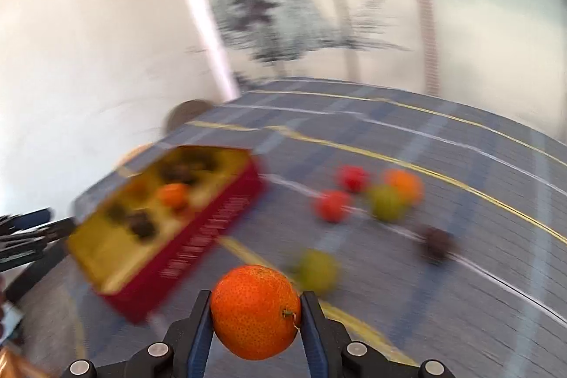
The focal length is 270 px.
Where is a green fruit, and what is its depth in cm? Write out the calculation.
Pixel: (317, 270)
Opposite edges: (296, 264), (337, 279)
Apparent span = √((337 - 296)² + (279 - 264)²) = 44 px
Real span ≈ 3.4 cm
Distance from the camera = focal length × real span / apparent span = 270 × 3.4 / 44 = 20.9 cm
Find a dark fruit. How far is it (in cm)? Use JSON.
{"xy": [437, 243], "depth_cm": 18.4}
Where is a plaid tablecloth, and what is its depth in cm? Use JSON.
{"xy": [477, 282], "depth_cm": 16.7}
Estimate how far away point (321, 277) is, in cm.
19.2
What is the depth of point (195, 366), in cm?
7.3
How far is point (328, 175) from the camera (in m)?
0.32
